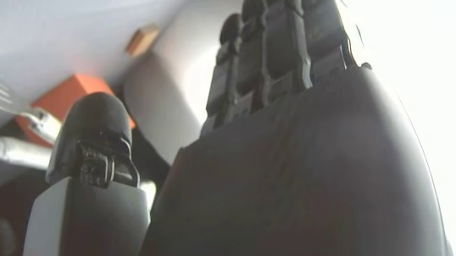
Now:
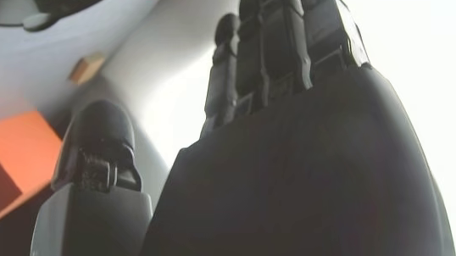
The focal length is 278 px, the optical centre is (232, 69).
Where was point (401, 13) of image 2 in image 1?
out of view
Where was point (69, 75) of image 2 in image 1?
[126, 46]
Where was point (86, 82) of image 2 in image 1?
[140, 56]
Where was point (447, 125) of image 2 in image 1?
out of view
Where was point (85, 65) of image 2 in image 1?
[141, 37]
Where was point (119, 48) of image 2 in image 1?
[170, 23]
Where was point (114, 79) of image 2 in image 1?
[163, 54]
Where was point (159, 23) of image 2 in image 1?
out of view
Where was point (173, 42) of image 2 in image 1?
[222, 16]
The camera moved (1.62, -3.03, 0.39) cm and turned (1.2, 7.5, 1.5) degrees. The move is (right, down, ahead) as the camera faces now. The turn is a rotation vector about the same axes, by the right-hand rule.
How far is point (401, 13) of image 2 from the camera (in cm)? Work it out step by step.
In image 1: out of view, so can't triangulate
Depth: about 32.0 cm
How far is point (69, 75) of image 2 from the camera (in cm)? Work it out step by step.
In image 1: (126, 46)
Lens distortion: small
Corrected for the turn = (126, 46) rotated by (-1.2, -7.5, -1.5) degrees = (82, 54)
Disparity in y = 54 - 75 = -21 px
Pixels from centre = 54 - 69 = -15 px
Depth = (focal length * move down - pixels from centre * move ahead) / disparity = (278 * (-3.03) - (-15) * 0.39) / (-21) = (-842.34 - (-5.85)) / (-21) = -836.49 / (-21) = 39.8 cm
